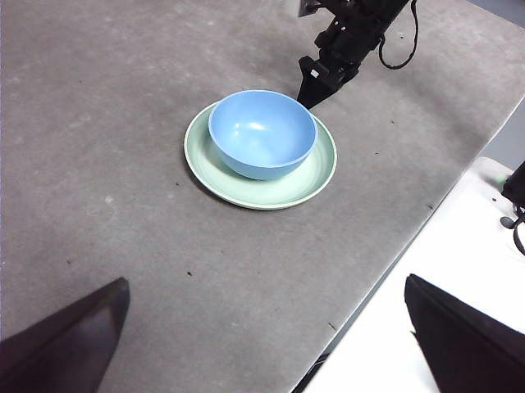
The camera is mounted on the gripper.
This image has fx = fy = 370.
left/right shift for the green plate at column 316, row 168: 6 centimetres right
the blue bowl at column 261, row 133 approach depth from the fingertips: 42 centimetres
fingertip approach distance the green plate at column 316, row 168: 38 centimetres
L/R of the blue bowl at column 261, row 133 w.r.t. gripper: left
